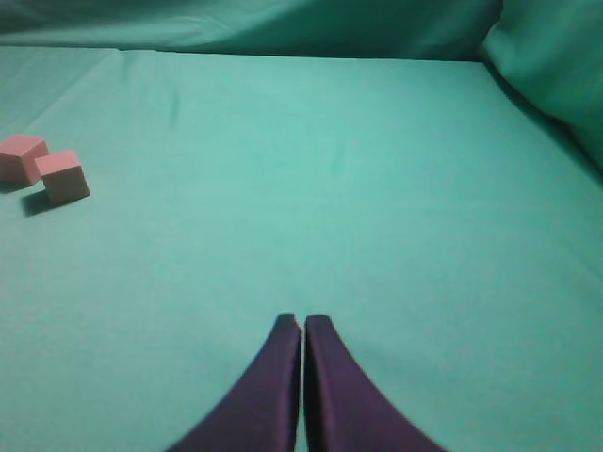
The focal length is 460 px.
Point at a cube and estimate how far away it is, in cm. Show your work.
Location: (20, 151)
Endpoints: (24, 136), (24, 185)
Span in the image = 185 − 136 = 49 px
True span ≈ 4.3 cm
Distance from the camera = focal length × true span ÷ span in the image = 460 × 4.3 ÷ 49 = 40.4 cm
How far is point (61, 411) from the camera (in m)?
0.23
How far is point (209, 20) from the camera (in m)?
0.68
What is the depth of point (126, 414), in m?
0.23
